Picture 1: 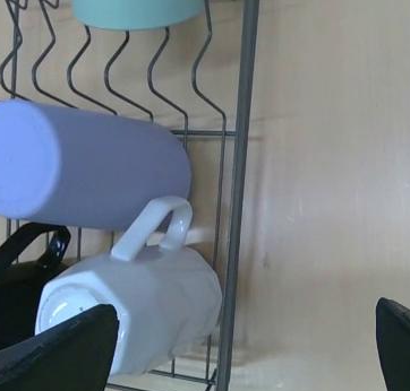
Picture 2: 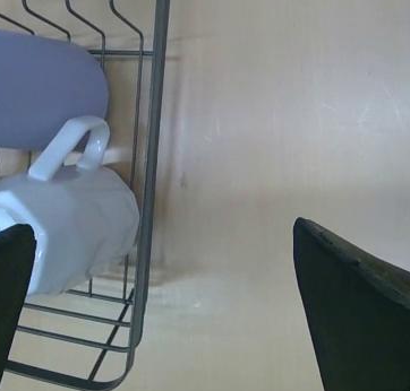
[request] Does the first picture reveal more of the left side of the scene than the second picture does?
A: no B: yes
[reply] B
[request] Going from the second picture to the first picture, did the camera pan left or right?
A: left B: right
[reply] A
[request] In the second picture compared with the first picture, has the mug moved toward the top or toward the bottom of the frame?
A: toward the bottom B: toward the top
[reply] B
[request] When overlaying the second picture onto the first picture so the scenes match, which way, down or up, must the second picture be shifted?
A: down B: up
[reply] A
